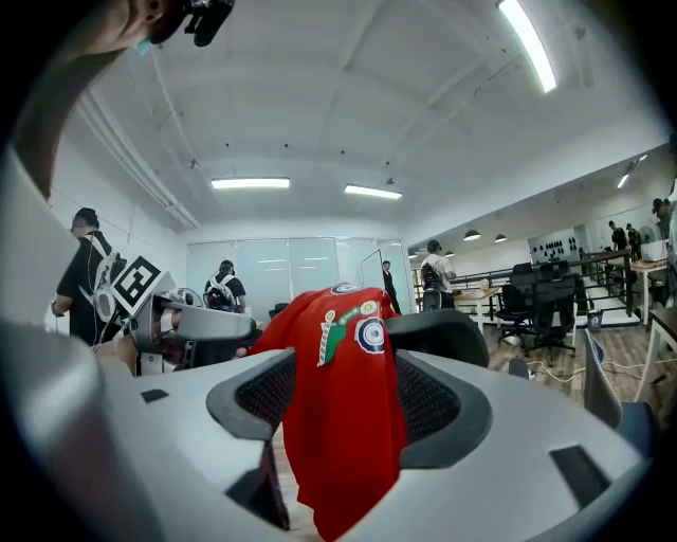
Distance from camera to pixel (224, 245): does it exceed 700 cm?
No
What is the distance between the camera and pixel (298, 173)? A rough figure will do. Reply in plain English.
In this image, the depth of pixel (298, 173) is roughly 311 cm.
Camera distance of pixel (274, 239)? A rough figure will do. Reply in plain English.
Pixel (274, 239) has a depth from the camera of 345 cm.
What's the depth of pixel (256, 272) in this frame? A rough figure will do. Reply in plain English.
From the viewpoint of this photo, pixel (256, 272) is 322 cm away.
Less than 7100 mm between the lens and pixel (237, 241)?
Yes
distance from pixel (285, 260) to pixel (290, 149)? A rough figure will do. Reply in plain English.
The Euclidean distance from pixel (285, 260) to pixel (290, 149) measures 231 cm.
